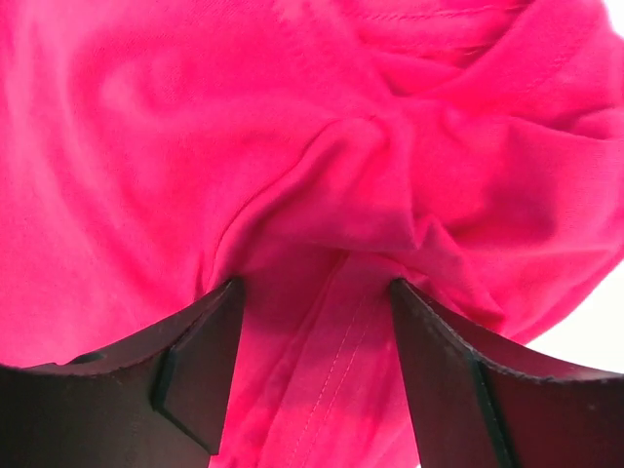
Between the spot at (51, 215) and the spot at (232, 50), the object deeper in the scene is the spot at (51, 215).
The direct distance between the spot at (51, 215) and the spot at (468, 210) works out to 150 millimetres.
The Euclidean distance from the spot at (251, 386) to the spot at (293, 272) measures 52 millimetres.
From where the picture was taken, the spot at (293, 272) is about 138 millimetres away.
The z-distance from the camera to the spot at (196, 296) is 143 millimetres.
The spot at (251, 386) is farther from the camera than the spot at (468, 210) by 21 millimetres.
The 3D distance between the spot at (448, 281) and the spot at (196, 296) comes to 92 millimetres.
